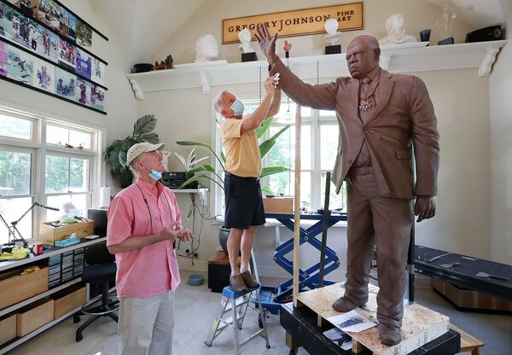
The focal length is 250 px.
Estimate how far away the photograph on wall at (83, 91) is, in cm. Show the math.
Opposite edges: (83, 79), (82, 104)
Actual size ≈ 31.8 cm
Apparent size = sqrt((83 - 82)^2 + (104 - 79)^2) = 25 px
Distance from the camera = focal length * actual size / apparent size = 250 * 31.8 / 25 = 318.0 cm
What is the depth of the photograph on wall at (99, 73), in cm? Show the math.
Opposite edges: (99, 60), (97, 83)
Actual size ≈ 30.6 cm
Apparent size = sqrt((99 - 97)^2 + (83 - 60)^2) = 23 px
Distance from the camera = focal length * actual size / apparent size = 250 * 30.6 / 23 = 332.6 cm
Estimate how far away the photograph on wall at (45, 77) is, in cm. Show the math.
Opposite edges: (35, 58), (53, 92)
Actual size ≈ 41.2 cm
Apparent size = sqrt((53 - 35)^2 + (92 - 58)^2) = 38 px
Distance from the camera = focal length * actual size / apparent size = 250 * 41.2 / 38 = 271.1 cm
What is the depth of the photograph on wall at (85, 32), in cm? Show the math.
Opposite edges: (83, 22), (83, 46)
Actual size ≈ 29.9 cm
Apparent size = 46 - 22 = 24 px
Distance from the camera = focal length * actual size / apparent size = 250 * 29.9 / 24 = 311.5 cm
